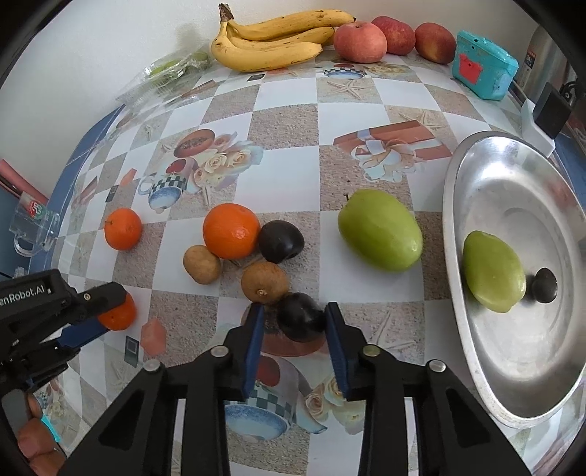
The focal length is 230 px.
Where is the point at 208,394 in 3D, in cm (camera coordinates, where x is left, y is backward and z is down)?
(2.6, -5.6, 4.4)

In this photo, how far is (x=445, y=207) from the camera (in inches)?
3.96

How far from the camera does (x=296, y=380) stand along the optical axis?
11.5cm

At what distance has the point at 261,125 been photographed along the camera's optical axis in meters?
0.187

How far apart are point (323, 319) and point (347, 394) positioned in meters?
0.049

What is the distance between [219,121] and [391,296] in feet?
0.758

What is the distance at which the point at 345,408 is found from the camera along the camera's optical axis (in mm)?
104

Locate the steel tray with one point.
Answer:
(476, 348)

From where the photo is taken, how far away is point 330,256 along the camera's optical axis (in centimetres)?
13.8

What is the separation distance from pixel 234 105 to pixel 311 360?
25.5cm

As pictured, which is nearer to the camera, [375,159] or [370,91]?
[375,159]

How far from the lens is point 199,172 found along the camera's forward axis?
18.3 centimetres

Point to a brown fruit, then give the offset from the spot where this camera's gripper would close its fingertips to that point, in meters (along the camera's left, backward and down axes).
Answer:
[264, 283], offset (0.016, 0.008, -0.019)

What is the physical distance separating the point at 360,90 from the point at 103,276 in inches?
13.12

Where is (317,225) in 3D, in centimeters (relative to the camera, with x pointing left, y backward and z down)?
(-1.7, -14.6, -1.7)

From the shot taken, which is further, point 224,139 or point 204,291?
point 224,139

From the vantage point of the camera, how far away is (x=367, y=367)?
0.071 m

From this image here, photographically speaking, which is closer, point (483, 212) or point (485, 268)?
point (485, 268)

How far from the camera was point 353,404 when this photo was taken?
104mm

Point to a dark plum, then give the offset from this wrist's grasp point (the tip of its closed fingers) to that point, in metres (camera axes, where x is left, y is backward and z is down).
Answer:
(301, 317), offset (-0.004, 0.021, -0.004)

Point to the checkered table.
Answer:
[286,121]
